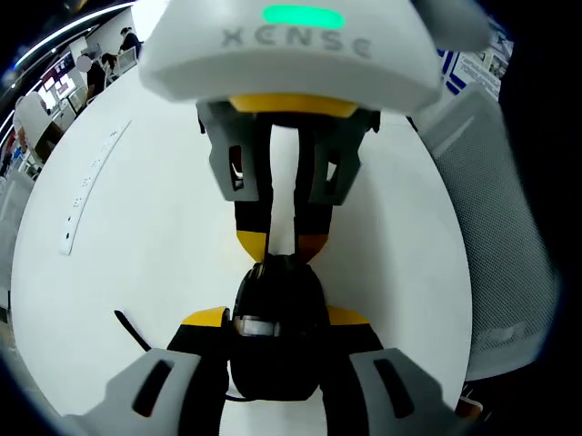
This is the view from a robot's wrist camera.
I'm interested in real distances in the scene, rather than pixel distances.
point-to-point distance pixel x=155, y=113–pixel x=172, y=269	322 mm
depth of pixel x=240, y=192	107 mm
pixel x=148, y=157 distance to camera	215 mm
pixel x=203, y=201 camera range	186 mm
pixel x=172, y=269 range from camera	154 mm
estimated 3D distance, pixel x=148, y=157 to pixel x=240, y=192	218 mm
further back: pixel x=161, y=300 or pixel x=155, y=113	Pixel x=155, y=113
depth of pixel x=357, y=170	96 mm
